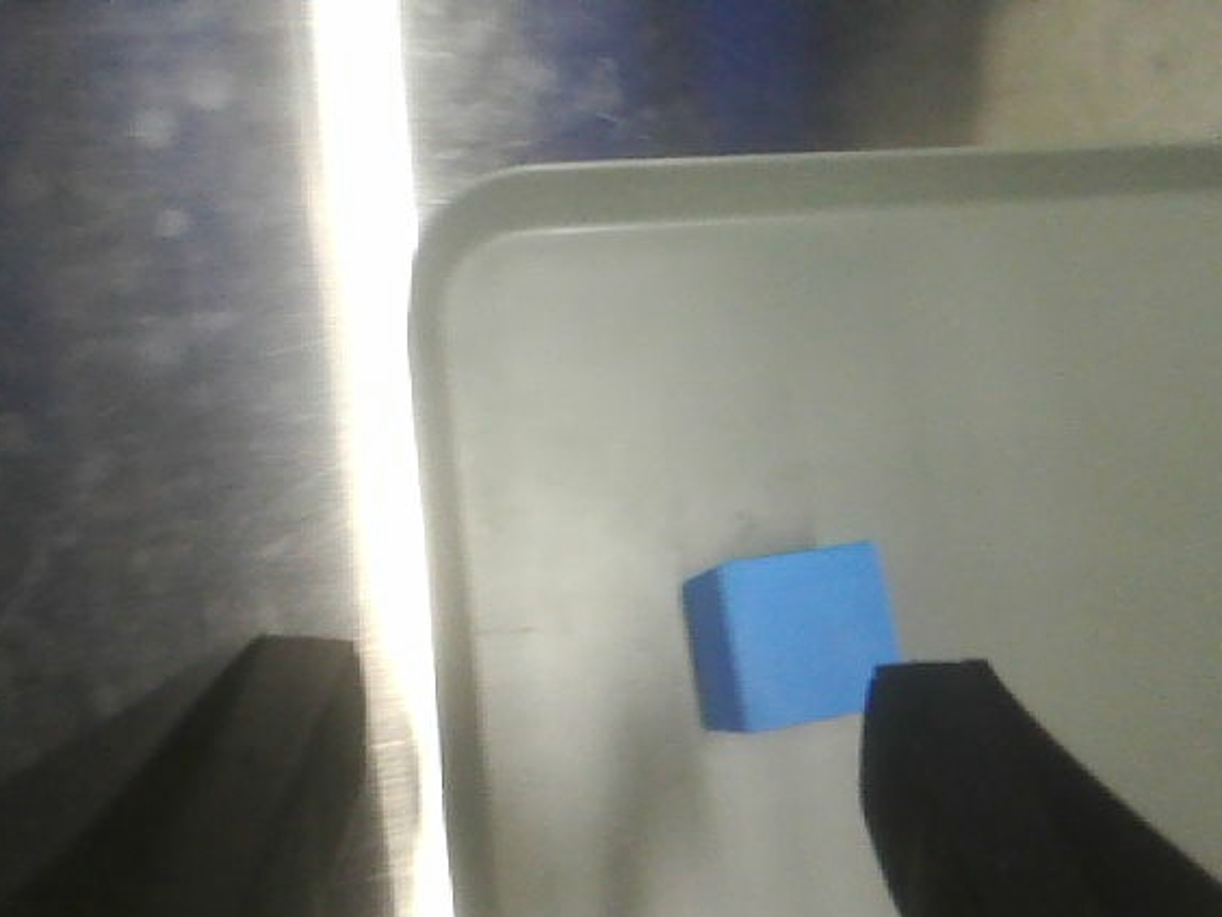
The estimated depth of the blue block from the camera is 22.5 centimeters.
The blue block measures 4.7 centimeters across.
